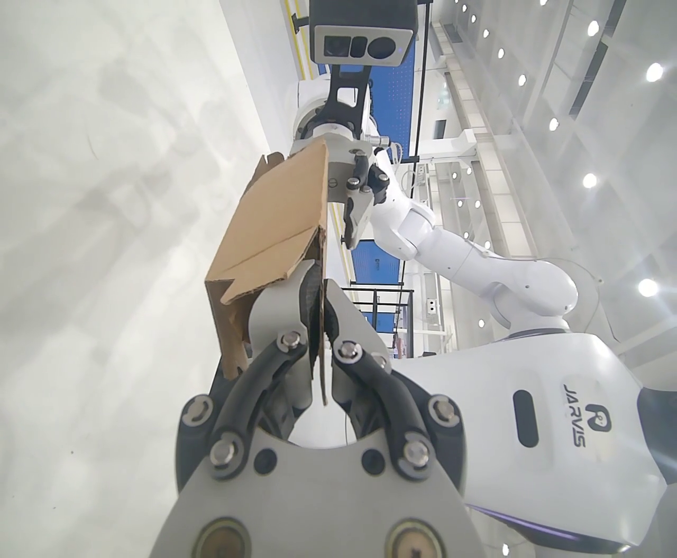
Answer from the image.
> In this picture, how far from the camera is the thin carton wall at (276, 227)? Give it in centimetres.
It's roughly 11.7 centimetres from the lens.
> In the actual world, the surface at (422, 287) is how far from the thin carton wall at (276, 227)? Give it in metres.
I get 5.740 metres.
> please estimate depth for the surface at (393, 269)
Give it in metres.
It's about 4.450 metres away.
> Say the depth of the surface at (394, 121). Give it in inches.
The camera is 108.6 inches from the surface at (394, 121).
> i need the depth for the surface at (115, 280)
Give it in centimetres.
23.8 centimetres from the camera.
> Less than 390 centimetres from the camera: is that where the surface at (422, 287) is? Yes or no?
no
